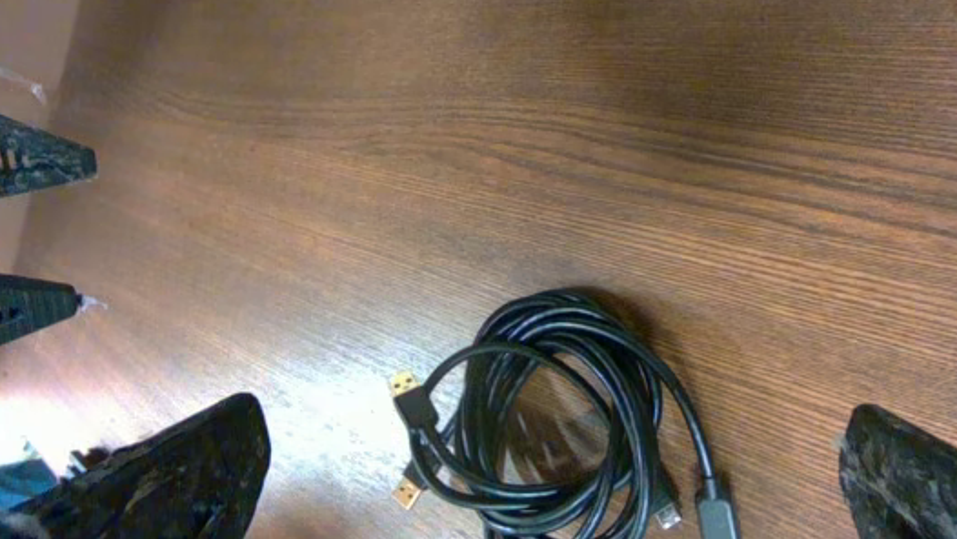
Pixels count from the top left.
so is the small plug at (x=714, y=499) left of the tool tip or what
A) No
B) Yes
A
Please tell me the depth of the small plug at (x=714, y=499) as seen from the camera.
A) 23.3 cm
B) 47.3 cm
A
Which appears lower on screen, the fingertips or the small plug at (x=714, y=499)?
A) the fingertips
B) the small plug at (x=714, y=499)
B
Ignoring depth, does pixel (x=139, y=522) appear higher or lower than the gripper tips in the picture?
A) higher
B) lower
B
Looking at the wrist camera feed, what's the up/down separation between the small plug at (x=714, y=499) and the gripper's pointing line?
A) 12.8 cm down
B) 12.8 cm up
A
